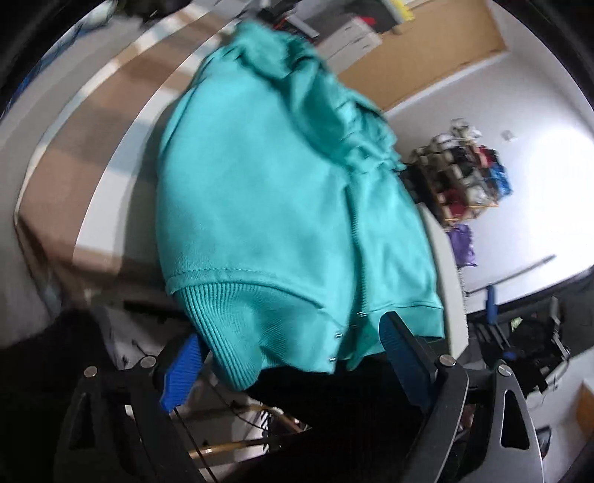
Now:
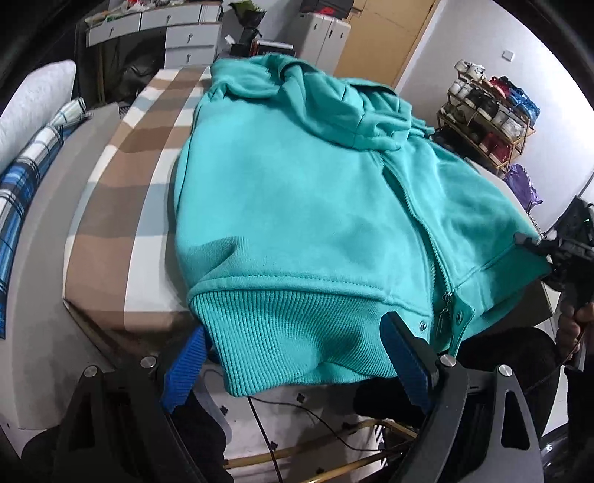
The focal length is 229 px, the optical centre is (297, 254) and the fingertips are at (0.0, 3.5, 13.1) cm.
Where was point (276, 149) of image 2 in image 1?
[263, 131]
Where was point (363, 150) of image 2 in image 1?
[336, 162]
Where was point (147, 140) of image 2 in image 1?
[148, 71]
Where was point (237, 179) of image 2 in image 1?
[221, 147]
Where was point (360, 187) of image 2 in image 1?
[320, 196]
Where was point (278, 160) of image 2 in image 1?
[262, 142]
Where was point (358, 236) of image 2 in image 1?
[304, 243]
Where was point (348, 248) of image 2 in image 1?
[292, 251]
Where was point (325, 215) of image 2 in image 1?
[282, 213]
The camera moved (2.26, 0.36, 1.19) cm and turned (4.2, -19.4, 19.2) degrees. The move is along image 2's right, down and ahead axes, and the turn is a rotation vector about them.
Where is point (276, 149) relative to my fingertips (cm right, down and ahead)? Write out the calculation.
Same point in image 1: (263, 131)
Lens distortion: too large to triangulate
Estimated depth ≈ 23.3 cm
Right of the camera ≈ -2.3 cm
Down from the camera ≈ -11.6 cm
From the fingertips = (right, down, depth) - fingertips = (-2.3, -11.6, 23.3) - (0.0, 3.5, 13.1) = (-2.3, -15.1, 10.2) cm
If I closed now, would that point be between the fingertips? no
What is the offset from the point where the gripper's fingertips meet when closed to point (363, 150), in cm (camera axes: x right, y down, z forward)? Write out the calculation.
Same point in image 1: (336, 162)
Lens distortion: too large to triangulate
Estimated depth ≈ 28.9 cm
Right of the camera ≈ 9.2 cm
Down from the camera ≈ -14.6 cm
From the fingertips = (right, down, depth) - fingertips = (9.2, -14.6, 28.9) - (0.0, 3.5, 13.1) = (9.2, -18.1, 15.8) cm
If I closed now, would that point be between the fingertips? no
